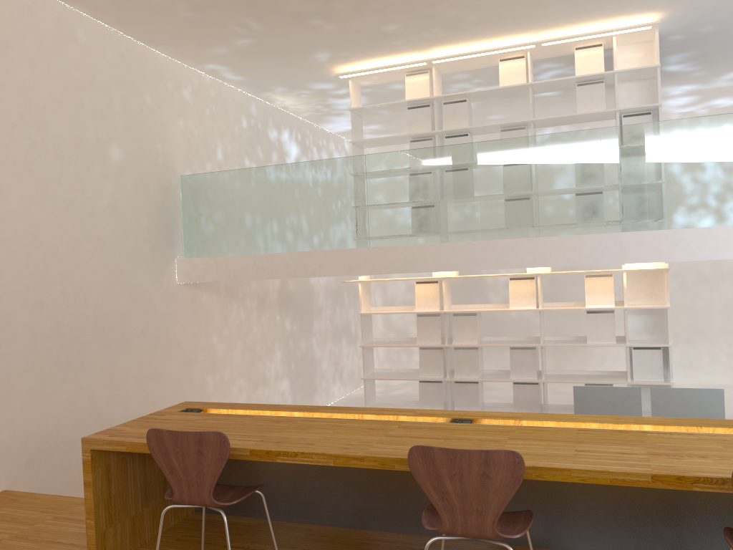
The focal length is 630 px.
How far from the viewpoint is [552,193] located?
4.72 m

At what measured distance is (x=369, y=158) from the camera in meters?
5.21

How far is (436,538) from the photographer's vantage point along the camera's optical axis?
7.12 feet

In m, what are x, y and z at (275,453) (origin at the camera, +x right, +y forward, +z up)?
(-0.36, 2.49, -0.70)

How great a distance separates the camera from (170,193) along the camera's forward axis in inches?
226

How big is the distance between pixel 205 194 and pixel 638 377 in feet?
13.8

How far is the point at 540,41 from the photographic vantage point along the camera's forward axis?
5620 mm

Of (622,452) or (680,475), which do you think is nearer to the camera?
(680,475)

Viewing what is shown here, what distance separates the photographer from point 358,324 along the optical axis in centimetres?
1000

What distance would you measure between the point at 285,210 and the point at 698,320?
21.8ft

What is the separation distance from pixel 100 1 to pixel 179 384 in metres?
3.20

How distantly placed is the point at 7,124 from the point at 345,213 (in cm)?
250

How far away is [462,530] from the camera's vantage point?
2124 millimetres

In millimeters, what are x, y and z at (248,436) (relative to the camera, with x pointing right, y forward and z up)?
(-503, 2711, -689)

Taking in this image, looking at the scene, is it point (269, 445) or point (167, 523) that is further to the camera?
point (167, 523)

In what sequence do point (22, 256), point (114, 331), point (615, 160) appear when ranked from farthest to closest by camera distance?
point (114, 331)
point (615, 160)
point (22, 256)

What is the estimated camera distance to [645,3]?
5071 mm

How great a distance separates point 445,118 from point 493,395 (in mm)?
4353

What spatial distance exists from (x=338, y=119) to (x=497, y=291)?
3725 mm

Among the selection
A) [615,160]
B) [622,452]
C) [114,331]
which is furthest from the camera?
[114,331]

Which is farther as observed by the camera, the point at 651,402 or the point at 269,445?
the point at 651,402

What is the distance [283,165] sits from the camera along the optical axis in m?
5.48

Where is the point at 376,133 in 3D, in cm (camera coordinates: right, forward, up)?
(16, 955, 213)
